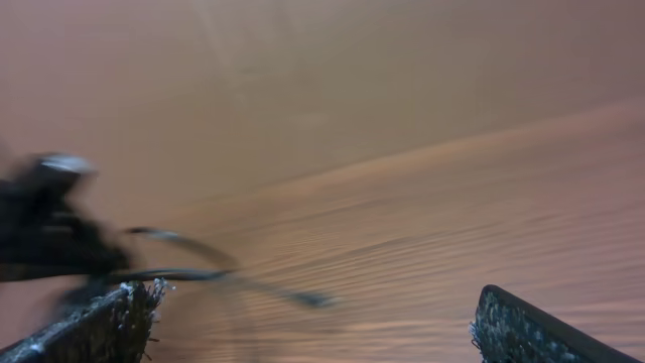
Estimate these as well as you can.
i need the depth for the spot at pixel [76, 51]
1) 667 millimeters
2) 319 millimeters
1

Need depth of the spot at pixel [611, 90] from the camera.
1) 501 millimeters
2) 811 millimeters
1

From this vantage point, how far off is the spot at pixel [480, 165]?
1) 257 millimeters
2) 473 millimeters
2

